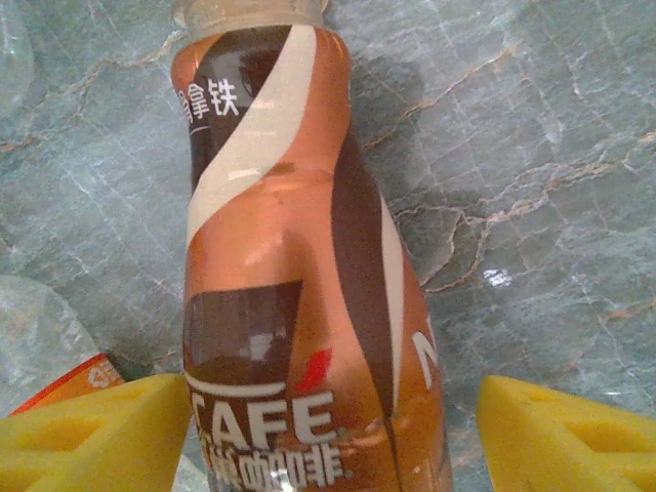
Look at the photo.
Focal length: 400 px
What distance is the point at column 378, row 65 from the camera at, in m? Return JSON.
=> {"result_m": 0.103}
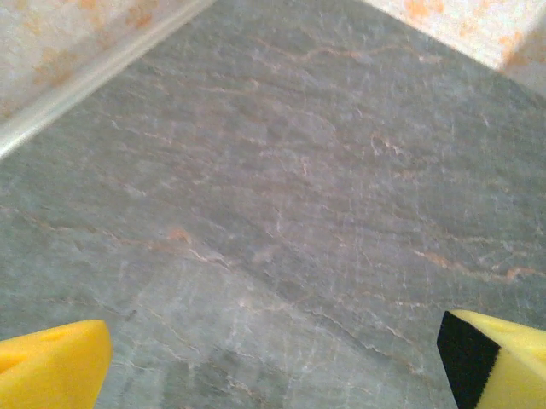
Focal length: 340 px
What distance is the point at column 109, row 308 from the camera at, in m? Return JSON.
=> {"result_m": 0.257}
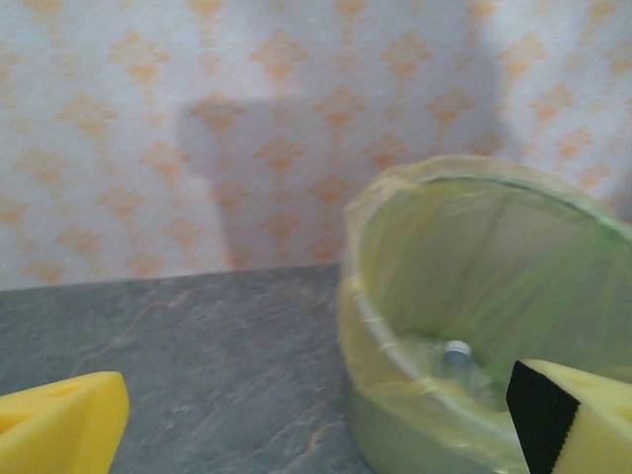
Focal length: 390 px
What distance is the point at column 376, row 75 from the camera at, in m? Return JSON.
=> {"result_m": 0.443}
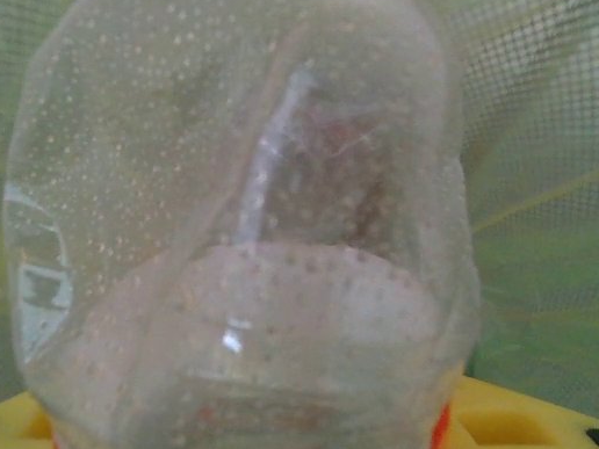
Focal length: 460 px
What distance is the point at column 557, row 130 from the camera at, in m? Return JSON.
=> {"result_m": 0.156}
